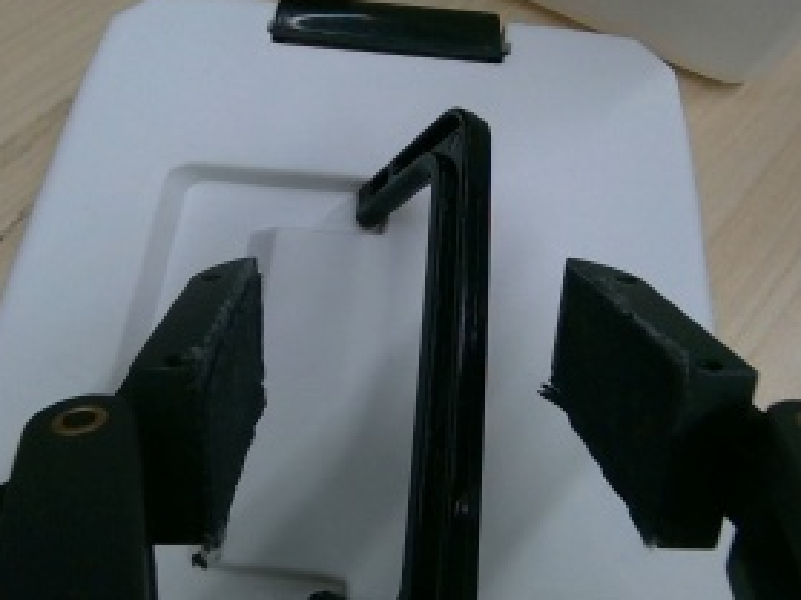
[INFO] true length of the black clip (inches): 2.7
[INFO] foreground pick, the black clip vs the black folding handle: black folding handle
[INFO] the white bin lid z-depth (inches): 7.0
